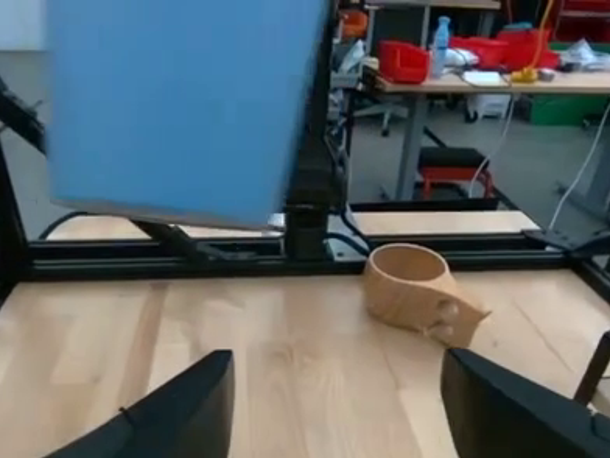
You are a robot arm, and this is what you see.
The red crate appears at a camera distance of 2.10 m.
The span of the red crate from edge to edge is 0.22 m.
